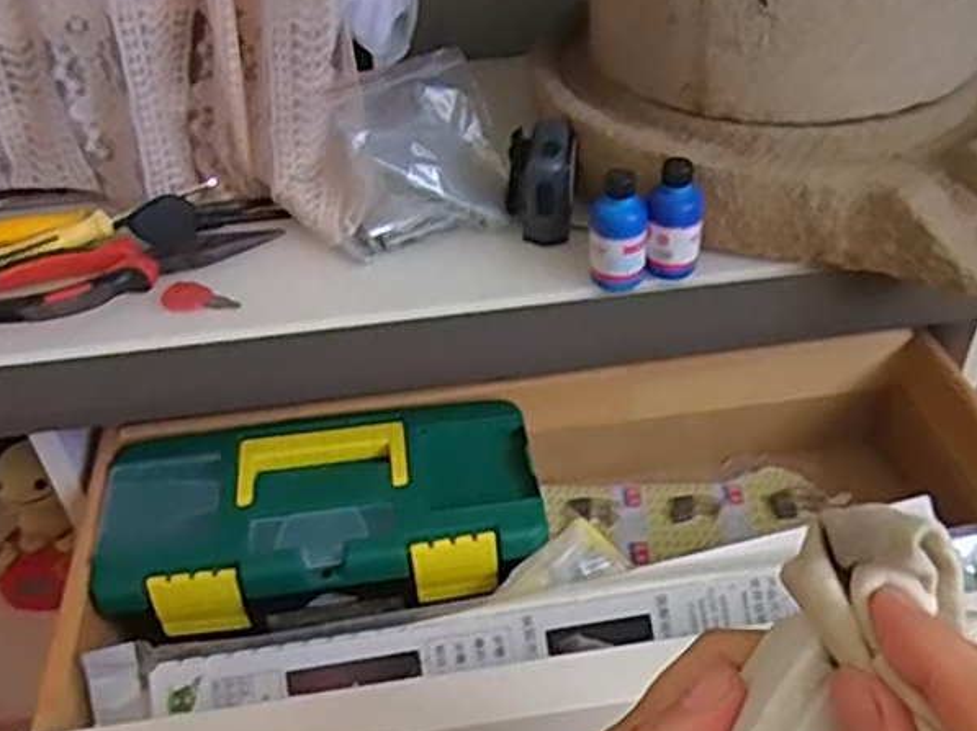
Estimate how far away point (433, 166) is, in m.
0.513
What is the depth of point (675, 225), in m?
0.481
